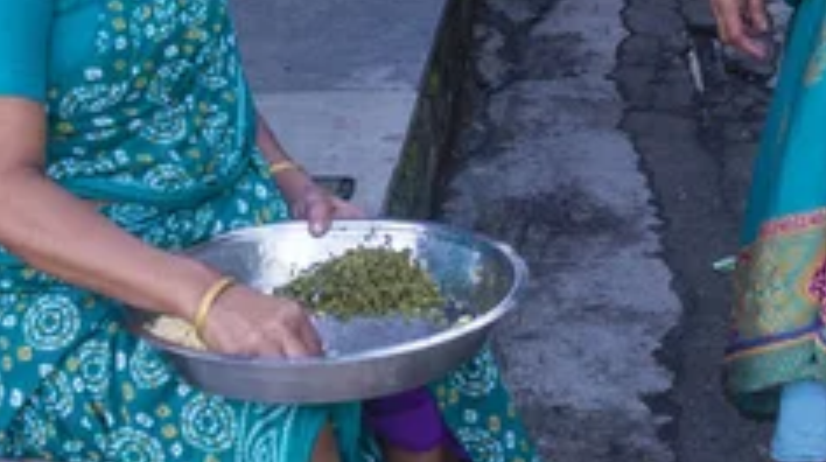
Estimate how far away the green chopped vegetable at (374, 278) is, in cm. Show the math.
Opposite edges: (282, 289), (439, 286)
True span ≈ 18.0 cm
Span in pixels = √((439 - 282)² + (289 - 286)²) = 157 px
Focal length ≈ 2220 px
Depth = focal length × true span / span in pixels = 2220 × 18.0 / 157 = 254.5 cm
